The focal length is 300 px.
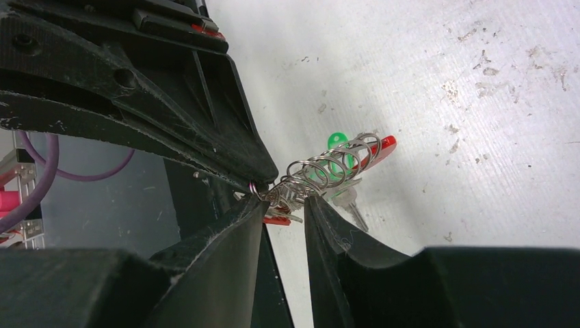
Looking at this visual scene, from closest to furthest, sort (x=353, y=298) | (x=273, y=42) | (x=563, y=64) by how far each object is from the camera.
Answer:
(x=353, y=298)
(x=563, y=64)
(x=273, y=42)

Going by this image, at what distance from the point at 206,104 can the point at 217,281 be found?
10.5 cm

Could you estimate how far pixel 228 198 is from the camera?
372 mm

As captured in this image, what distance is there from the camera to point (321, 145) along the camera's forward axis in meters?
0.319

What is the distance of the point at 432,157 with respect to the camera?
0.268m

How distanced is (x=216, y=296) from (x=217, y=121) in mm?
100

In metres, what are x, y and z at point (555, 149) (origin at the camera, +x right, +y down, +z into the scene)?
(0.208, -0.010, 0.228)

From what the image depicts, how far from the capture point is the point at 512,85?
0.796 feet

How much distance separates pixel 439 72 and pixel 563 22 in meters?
0.090

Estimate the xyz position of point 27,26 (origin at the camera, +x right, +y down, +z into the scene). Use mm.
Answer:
(-91, -48, 103)

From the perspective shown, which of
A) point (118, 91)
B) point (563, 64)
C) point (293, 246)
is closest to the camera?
point (118, 91)

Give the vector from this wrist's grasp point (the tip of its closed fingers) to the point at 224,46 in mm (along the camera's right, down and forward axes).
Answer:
(-33, -86, 21)

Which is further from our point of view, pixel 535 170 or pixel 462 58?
pixel 462 58

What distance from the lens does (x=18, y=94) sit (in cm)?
11.8

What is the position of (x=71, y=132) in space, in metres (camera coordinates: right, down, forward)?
(-0.101, -0.015, 0.137)

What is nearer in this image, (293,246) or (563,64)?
(563,64)

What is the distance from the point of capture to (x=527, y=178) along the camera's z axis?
0.235m

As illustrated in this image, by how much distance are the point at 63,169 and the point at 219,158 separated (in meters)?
0.573

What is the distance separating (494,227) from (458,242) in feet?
0.099

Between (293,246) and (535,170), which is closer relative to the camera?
(535,170)

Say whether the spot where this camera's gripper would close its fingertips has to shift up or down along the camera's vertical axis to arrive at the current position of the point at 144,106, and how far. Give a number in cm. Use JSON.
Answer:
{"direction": "up", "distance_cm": 4.3}

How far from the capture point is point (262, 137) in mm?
356

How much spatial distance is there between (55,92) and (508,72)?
0.311m

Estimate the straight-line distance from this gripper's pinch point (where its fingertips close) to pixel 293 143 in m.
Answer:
0.191

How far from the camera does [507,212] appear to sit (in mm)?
240

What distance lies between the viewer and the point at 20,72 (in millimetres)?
120

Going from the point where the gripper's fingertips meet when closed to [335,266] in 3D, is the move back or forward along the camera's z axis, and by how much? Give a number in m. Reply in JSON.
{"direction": "back", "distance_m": 0.081}
